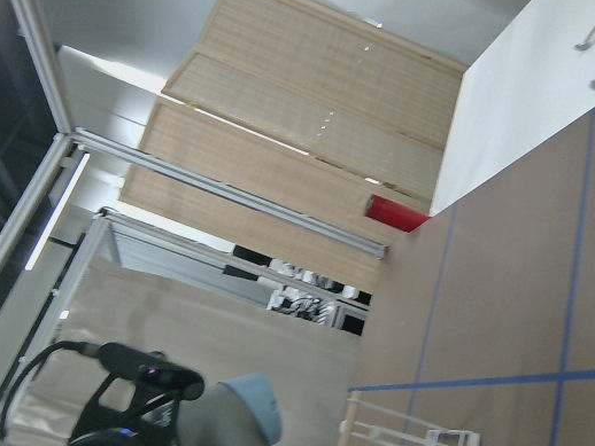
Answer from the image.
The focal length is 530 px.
Which of point <579, 128> and point <396, 362> is the camera farther from? -> Point <396, 362>
Which of point <582, 263> and point <160, 407> is the camera farther from? -> Point <582, 263>
Which of point <264, 338> and point <360, 115> is the camera farther from? -> Point <360, 115>
Point <579, 128> from point <570, 354>, distance? No need to be exact. -> 14 inches
